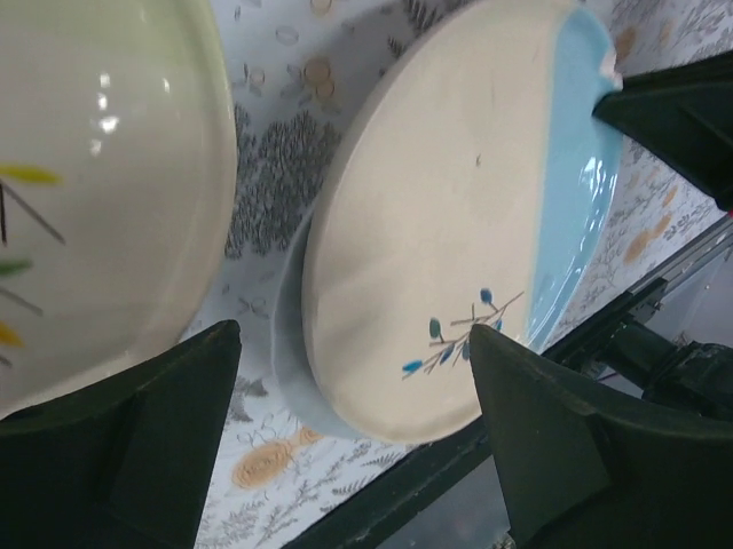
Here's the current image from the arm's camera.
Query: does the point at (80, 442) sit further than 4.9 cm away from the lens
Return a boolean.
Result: true
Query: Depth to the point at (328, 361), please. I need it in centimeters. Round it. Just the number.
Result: 17
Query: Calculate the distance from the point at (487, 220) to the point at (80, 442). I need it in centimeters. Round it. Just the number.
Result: 18
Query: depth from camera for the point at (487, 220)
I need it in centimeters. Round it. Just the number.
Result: 20
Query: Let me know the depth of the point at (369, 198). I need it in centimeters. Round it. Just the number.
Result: 15
